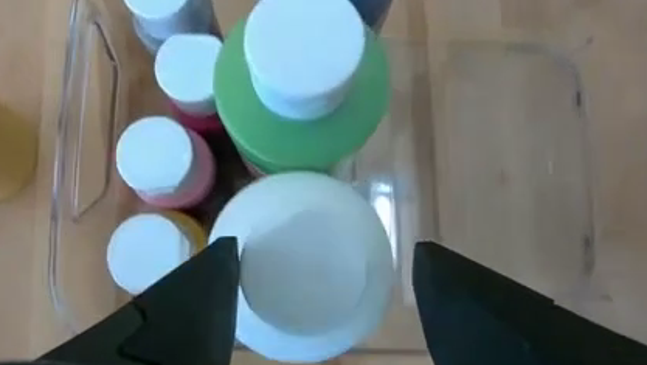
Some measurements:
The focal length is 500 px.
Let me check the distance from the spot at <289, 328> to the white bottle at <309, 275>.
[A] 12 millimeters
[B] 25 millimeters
A
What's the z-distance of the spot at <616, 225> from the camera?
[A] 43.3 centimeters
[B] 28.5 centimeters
B
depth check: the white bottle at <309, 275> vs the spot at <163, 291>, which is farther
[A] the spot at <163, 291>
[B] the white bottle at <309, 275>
B
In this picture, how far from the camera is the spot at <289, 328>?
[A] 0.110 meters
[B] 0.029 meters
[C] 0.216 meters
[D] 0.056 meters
A
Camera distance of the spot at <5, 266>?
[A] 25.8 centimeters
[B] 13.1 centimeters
A
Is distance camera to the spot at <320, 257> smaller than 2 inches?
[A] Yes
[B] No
B
